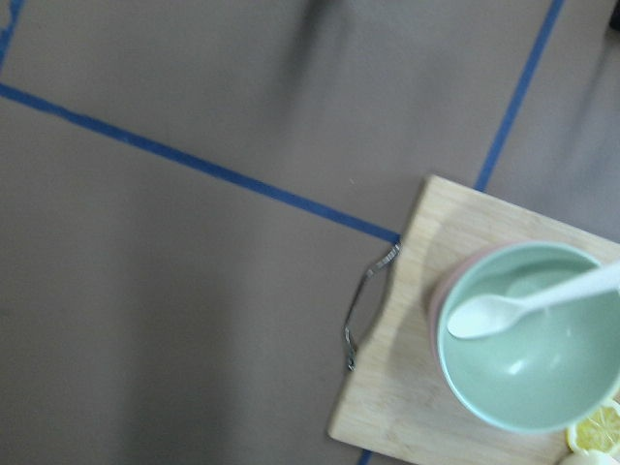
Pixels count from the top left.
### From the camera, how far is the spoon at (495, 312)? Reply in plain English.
Looking through the camera, the spoon at (495, 312) is about 0.36 m away.

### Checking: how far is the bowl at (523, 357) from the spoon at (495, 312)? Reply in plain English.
The distance from the bowl at (523, 357) to the spoon at (495, 312) is 0.05 m.

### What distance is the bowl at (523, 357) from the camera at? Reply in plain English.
The bowl at (523, 357) has a depth from the camera of 0.37 m.

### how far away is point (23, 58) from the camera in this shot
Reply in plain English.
Measured from the camera, point (23, 58) is 0.35 m away.

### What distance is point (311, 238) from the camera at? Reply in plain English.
The distance between the camera and point (311, 238) comes out to 0.38 m.

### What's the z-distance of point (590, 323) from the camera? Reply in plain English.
The camera sees point (590, 323) at a depth of 0.36 m.

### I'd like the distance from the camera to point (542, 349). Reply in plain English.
The estimated depth of point (542, 349) from the camera is 0.37 m.

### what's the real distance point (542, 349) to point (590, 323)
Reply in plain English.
Measured point to point, point (542, 349) and point (590, 323) are 0.04 m apart.

